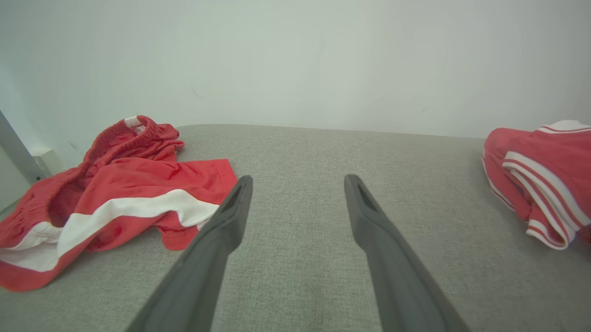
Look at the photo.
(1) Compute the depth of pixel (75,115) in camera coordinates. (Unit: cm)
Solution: approximately 62.2 cm
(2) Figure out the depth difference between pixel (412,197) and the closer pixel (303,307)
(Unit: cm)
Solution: approximately 8.7 cm
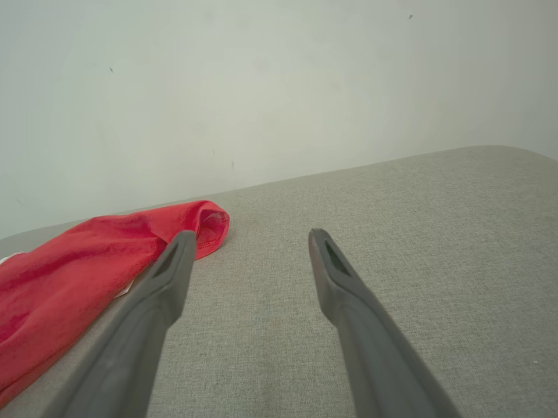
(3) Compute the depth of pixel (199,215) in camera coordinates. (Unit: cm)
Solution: approximately 31.0 cm
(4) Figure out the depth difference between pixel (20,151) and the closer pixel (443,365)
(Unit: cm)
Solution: approximately 47.0 cm
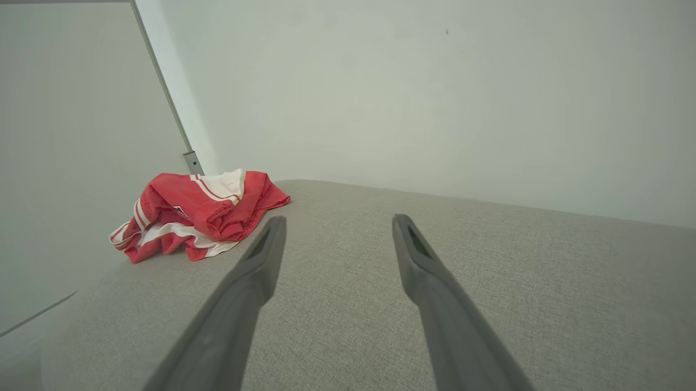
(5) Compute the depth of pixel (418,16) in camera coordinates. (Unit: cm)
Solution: approximately 46.9 cm
